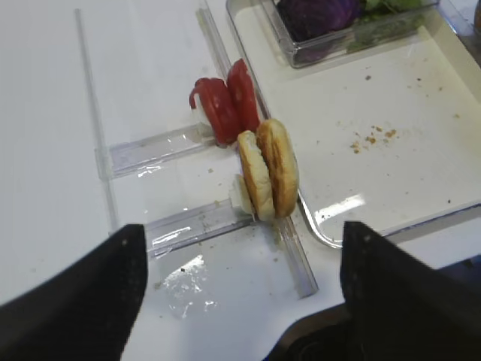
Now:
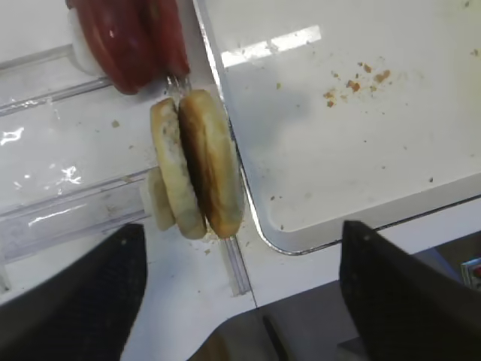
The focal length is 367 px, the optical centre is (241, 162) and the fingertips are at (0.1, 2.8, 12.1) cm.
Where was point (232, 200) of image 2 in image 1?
[292, 162]
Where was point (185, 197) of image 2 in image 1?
[262, 167]
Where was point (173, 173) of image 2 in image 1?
[253, 154]
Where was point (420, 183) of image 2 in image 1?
[440, 204]
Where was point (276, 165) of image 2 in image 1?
[323, 193]
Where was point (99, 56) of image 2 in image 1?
[210, 115]
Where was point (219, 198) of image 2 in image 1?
[282, 164]
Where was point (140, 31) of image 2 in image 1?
[231, 106]
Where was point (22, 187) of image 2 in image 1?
[148, 212]
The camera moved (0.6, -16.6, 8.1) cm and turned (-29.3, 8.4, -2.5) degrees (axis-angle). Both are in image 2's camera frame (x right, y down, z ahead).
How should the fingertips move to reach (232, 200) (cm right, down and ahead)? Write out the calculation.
In image 1: (292, 162)
Lens distortion: small
With the camera's turn undone = (292, 162) rotated by (29.3, -8.4, 2.5) degrees = (245, -42)
Parallax in y = -42 - 200 = -242 px
Pixels from centre = -42 - 162 = -204 px
Depth = (focal length * move down - pixels from centre * move ahead) / parallax = (367 * (-16.6) - (-204) * 8.1) / (-242) = (-6092.2 - (-1652.4)) / (-242) = -4439.8 / (-242) = 18.3 cm
Right of the camera = (x - centre x) * depth / focal length = (232 - 241) * 18.3 / 367 = -0.4 cm
Down from the camera = (y - centre y) * depth / focal length = (200 - 162) * 18.3 / 367 = 1.9 cm
Offset = (right, down, depth) - fingertips = (-0.4, 1.9, 18.3) - (0.1, 2.8, 12.1) = (-0.5, -0.9, 6.2) cm
Between the fingers? no
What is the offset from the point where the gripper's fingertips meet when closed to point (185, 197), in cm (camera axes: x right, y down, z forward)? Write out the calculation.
In image 1: (262, 167)
Lens distortion: small
With the camera's turn undone = (262, 167) rotated by (29.3, -8.4, 2.5) degrees = (210, -38)
Parallax in y = -38 - 197 = -235 px
Pixels from centre = -38 - 162 = -200 px
Depth = (focal length * move down - pixels from centre * move ahead) / parallax = (367 * (-16.6) - (-200) * 8.1) / (-235) = (-6092.2 - (-1620)) / (-235) = -4472.2 / (-235) = 19.0 cm
Right of the camera = (x - centre x) * depth / focal length = (185 - 241) * 19.0 / 367 = -2.9 cm
Down from the camera = (y - centre y) * depth / focal length = (197 - 162) * 19.0 / 367 = 1.8 cm
Offset = (right, down, depth) - fingertips = (-2.9, 1.8, 19.0) - (0.1, 2.8, 12.1) = (-3.0, -1.0, 6.9) cm
Between the fingers? no
